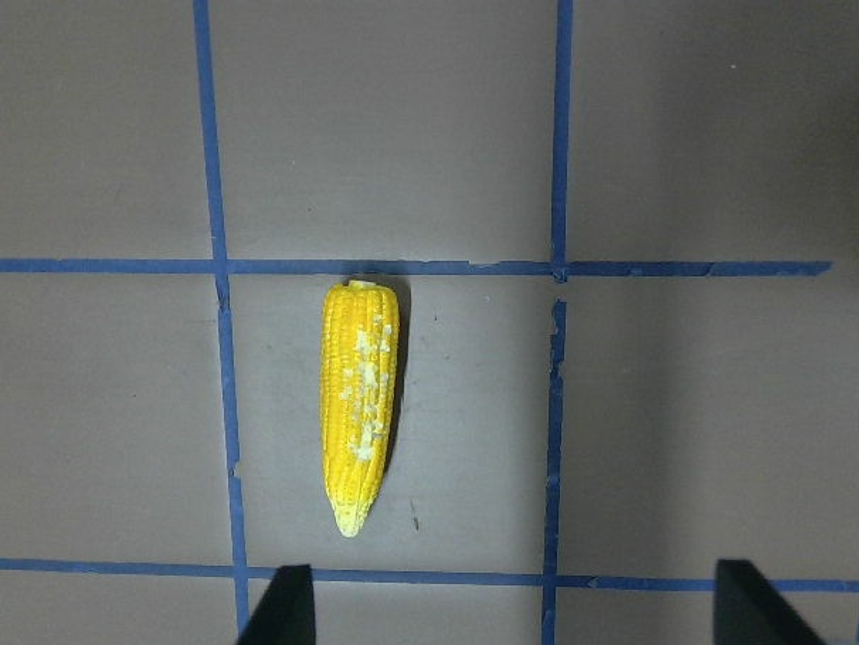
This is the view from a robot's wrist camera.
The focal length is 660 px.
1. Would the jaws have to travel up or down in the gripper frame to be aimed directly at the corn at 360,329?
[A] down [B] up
B
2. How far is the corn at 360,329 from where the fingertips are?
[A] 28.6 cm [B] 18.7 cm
A
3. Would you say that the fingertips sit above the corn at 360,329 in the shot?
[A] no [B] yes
A
